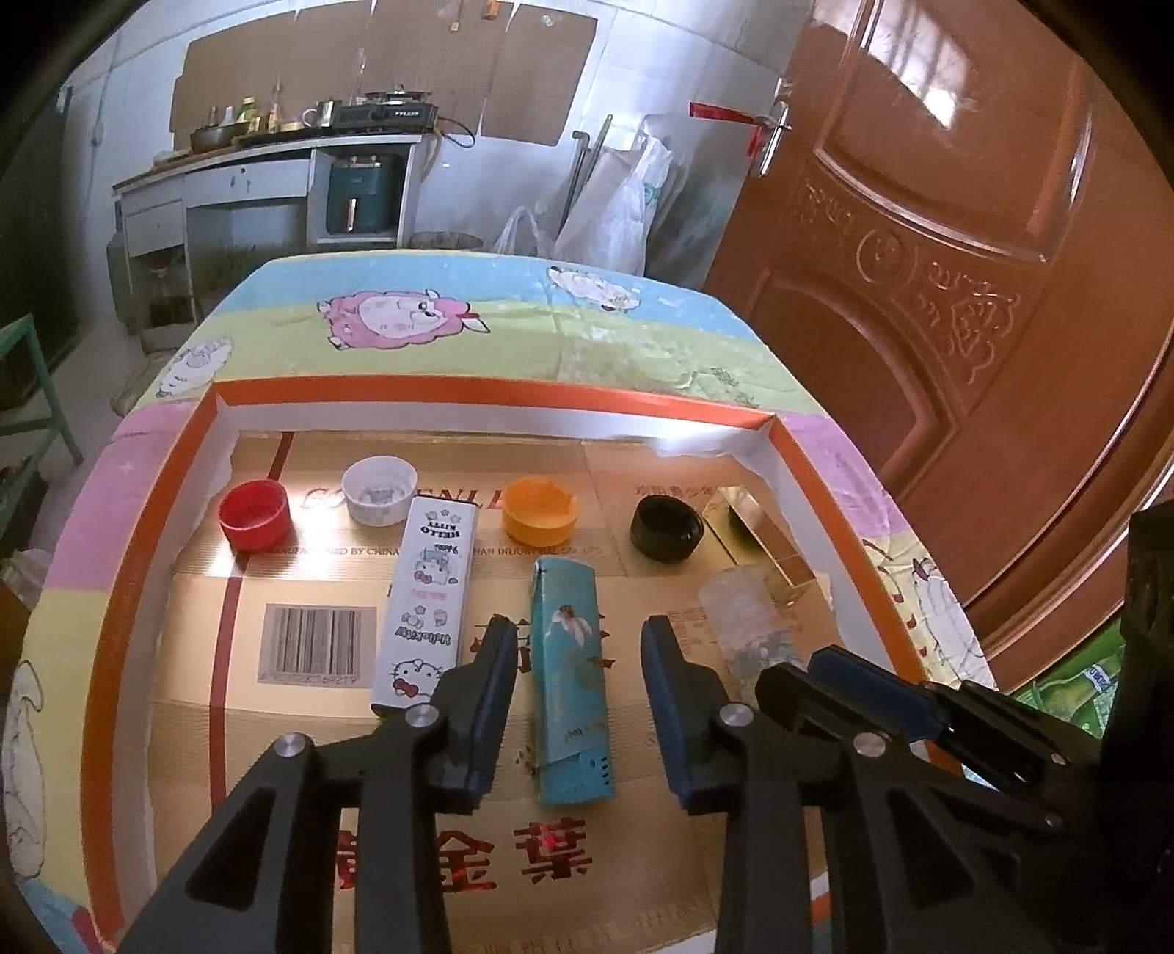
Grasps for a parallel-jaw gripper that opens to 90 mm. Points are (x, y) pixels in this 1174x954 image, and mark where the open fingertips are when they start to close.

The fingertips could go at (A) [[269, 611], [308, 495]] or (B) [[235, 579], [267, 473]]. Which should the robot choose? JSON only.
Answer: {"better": "B", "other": "slips"}

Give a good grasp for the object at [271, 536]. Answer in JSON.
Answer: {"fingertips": [[203, 550], [313, 495]]}

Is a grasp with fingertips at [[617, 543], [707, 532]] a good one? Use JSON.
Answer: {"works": true}

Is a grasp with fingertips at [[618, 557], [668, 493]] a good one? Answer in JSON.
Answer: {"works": true}

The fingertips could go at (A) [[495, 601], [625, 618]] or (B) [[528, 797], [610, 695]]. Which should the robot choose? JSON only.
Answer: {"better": "A", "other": "finger_hits_object"}

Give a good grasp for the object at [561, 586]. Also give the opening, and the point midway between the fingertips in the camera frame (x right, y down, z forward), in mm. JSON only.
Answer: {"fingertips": [[502, 686], [630, 699]], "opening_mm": 41, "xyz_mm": [-5, 56, 132]}

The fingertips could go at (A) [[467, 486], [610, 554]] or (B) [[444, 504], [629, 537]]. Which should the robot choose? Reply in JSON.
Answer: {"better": "A", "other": "blocked"}

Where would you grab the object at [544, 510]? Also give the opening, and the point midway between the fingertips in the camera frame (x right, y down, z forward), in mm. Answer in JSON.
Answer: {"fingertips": [[475, 502], [601, 534]], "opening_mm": 52, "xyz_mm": [-18, 2, 180]}

